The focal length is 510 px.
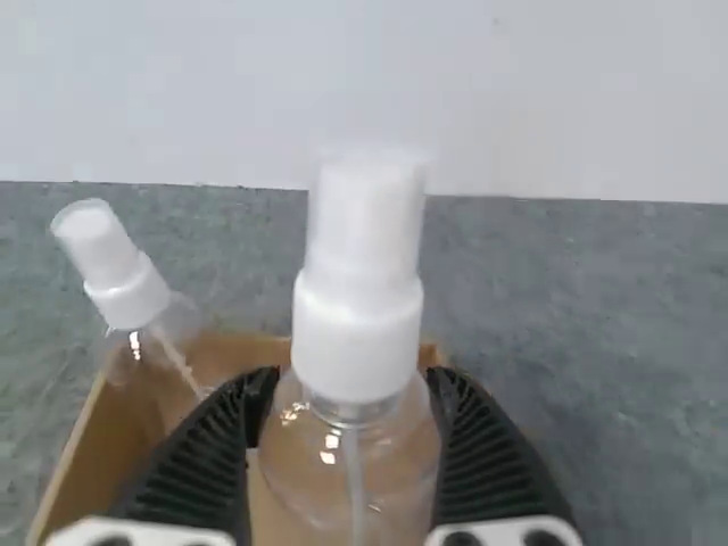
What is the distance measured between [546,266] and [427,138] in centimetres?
16.1

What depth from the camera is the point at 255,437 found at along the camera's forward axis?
0.115 metres

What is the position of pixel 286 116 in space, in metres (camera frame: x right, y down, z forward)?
(-0.080, -0.143, 0.468)

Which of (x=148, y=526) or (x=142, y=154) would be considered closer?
(x=148, y=526)

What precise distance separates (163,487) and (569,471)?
0.290 m

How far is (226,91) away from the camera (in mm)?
451

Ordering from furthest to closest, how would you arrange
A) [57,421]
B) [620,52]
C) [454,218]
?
[454,218] > [620,52] > [57,421]

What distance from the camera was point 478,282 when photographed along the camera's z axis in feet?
1.406

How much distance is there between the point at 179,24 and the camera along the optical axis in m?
0.404

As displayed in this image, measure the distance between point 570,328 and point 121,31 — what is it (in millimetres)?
422

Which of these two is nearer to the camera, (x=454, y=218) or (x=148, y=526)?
(x=148, y=526)

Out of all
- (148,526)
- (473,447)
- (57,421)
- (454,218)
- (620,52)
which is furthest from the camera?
(454,218)

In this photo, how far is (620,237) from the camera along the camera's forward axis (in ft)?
1.526

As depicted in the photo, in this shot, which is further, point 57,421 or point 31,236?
point 31,236

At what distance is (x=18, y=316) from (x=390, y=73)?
349mm

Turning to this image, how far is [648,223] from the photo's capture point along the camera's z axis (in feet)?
1.563

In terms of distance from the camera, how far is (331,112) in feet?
1.519

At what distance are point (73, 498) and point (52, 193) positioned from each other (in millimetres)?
364

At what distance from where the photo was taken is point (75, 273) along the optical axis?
425 millimetres

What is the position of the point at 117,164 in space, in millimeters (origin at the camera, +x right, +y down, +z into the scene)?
(-253, -108, 508)

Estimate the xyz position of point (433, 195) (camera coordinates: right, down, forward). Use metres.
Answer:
(0.060, -0.080, 0.517)

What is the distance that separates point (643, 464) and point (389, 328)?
0.294 meters

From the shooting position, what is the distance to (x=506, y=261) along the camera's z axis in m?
0.446
